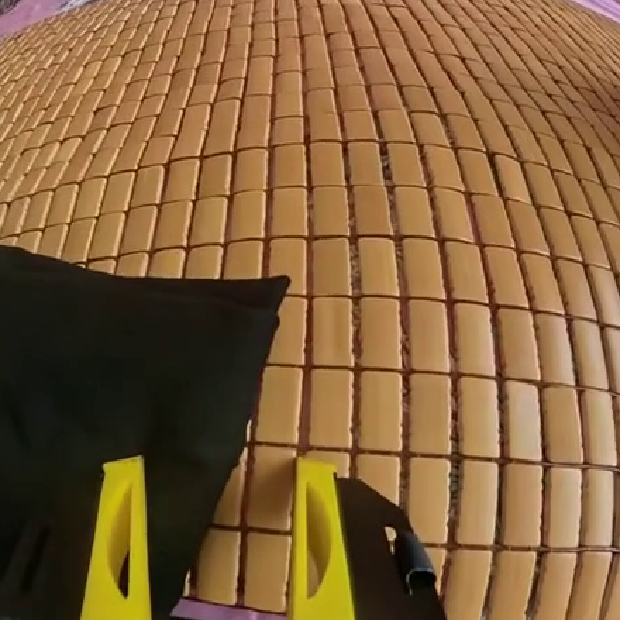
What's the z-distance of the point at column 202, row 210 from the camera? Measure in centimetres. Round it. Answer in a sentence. The estimated depth of the point at column 202, row 210 from the camera is 26 centimetres.
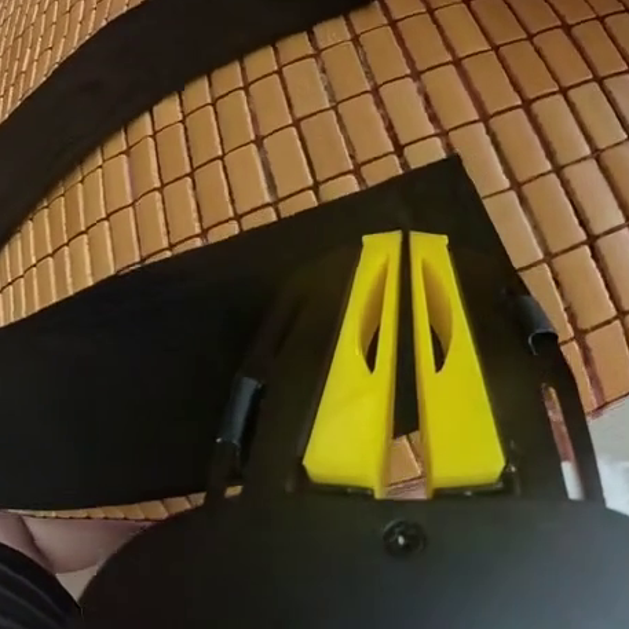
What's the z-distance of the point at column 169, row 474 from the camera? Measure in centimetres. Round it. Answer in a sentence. The estimated depth of the point at column 169, row 474 from the camera is 24 centimetres.
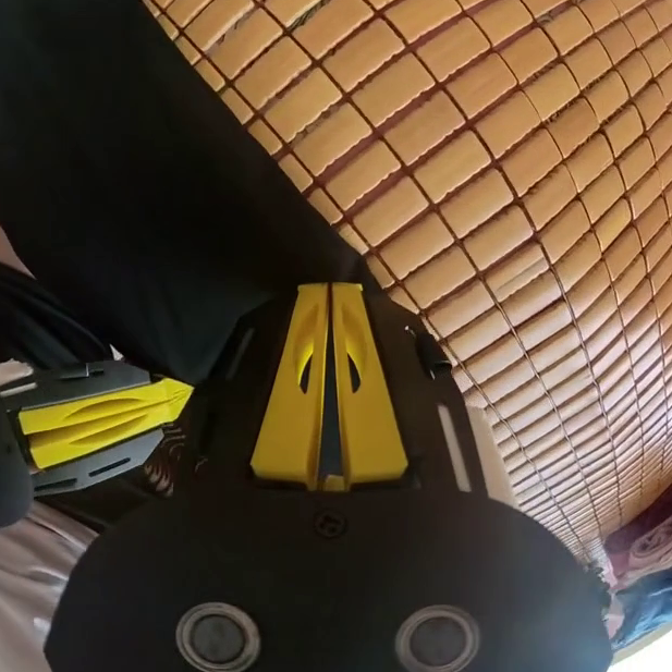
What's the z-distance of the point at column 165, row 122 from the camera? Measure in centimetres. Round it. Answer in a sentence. The estimated depth of the point at column 165, row 122 from the camera is 10 centimetres.
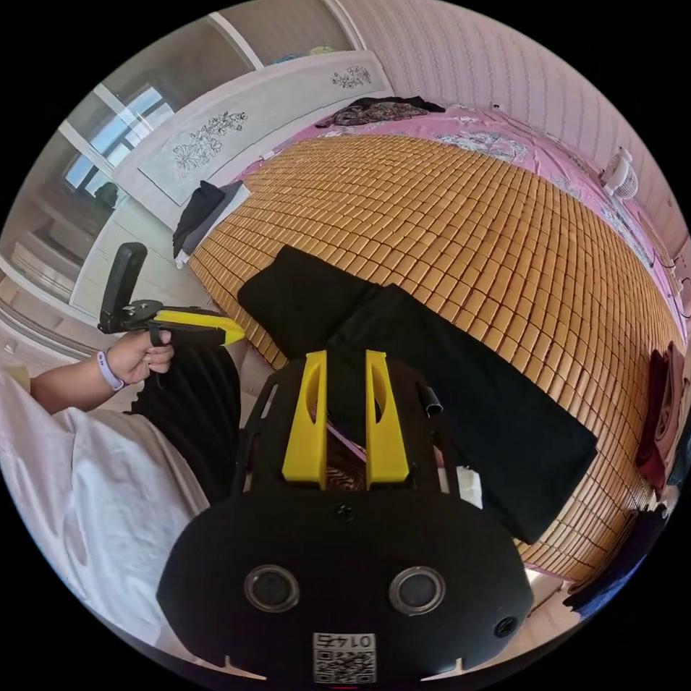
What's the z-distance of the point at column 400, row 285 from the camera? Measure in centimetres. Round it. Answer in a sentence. The estimated depth of the point at column 400, row 285 from the camera is 30 centimetres.
